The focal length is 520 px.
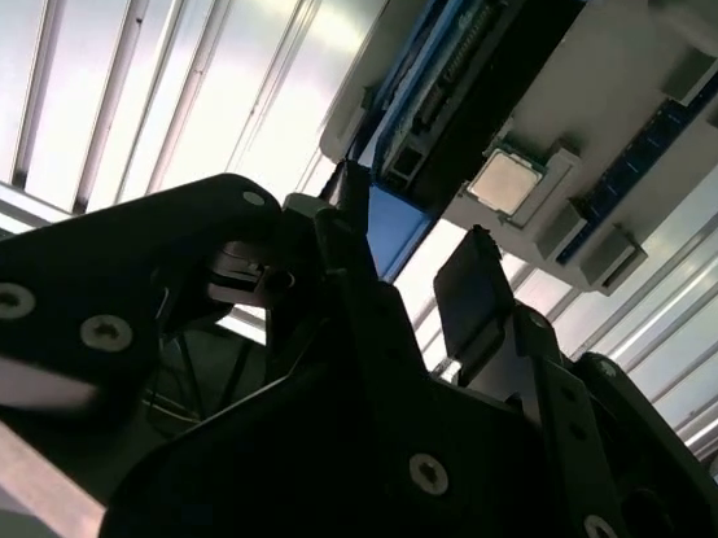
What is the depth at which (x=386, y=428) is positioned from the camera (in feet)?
0.223

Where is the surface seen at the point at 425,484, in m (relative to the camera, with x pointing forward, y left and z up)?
(0.064, -0.008, -0.026)

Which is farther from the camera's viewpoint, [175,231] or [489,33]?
[489,33]

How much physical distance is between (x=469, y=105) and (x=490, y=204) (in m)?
0.168

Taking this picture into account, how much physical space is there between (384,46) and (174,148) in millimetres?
143

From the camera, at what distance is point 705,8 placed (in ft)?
0.421

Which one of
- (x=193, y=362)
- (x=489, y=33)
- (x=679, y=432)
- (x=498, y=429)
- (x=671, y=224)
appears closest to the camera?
(x=498, y=429)

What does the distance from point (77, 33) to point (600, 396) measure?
0.316 metres

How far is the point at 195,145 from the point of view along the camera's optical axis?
31.6 cm

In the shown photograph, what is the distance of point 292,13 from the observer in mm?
270

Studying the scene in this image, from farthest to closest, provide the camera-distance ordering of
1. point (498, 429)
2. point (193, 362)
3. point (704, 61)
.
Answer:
point (193, 362) > point (704, 61) > point (498, 429)

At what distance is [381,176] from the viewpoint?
15.1 centimetres

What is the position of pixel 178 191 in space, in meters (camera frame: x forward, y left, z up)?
(0.099, 0.034, 0.015)

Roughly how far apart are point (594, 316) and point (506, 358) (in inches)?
11.31

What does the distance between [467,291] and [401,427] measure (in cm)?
7.4

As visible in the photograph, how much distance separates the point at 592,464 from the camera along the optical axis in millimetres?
78

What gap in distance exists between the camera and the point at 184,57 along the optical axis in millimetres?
288

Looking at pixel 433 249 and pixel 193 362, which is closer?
pixel 433 249

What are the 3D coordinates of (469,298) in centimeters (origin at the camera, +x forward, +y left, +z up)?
(13.4, -2.9, -0.8)

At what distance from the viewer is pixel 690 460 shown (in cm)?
9.4

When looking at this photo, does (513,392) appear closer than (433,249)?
Yes

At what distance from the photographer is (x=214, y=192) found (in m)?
0.102

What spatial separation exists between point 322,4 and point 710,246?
28.5 cm
